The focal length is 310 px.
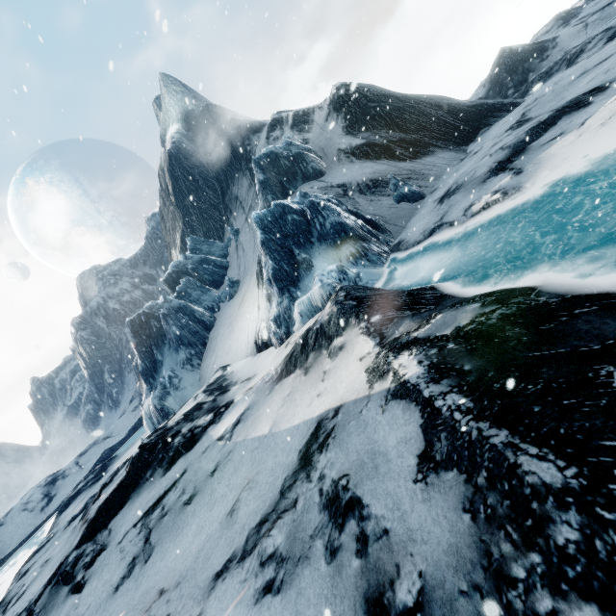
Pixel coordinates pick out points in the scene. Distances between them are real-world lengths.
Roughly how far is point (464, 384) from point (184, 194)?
134 ft

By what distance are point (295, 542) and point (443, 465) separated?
2.06 metres

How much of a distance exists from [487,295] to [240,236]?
28.4 m

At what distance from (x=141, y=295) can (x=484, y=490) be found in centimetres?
7193

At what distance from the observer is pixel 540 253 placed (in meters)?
6.27

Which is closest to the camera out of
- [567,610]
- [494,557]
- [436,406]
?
[567,610]

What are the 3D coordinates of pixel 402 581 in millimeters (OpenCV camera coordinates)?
(741, 2141, 2408)

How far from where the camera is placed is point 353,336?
23.1 feet

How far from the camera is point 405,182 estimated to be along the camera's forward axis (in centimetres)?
1811

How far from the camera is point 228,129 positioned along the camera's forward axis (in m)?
36.8

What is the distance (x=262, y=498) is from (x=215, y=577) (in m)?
1.17

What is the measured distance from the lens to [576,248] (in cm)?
559

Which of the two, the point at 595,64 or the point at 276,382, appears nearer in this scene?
the point at 276,382

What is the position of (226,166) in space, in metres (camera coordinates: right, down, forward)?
(-9.73, -16.87, 36.84)

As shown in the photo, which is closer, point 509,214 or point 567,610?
point 567,610

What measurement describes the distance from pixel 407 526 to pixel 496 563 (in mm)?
792

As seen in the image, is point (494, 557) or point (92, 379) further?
point (92, 379)

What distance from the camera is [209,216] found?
1407 inches

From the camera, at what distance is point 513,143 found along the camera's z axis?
37.9 feet

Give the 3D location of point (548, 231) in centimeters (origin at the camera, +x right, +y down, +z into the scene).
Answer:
(527, -168, 676)

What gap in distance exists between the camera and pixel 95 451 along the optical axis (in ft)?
117

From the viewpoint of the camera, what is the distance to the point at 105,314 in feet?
210

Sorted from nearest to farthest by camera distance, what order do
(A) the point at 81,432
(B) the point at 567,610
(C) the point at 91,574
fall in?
(B) the point at 567,610 < (C) the point at 91,574 < (A) the point at 81,432
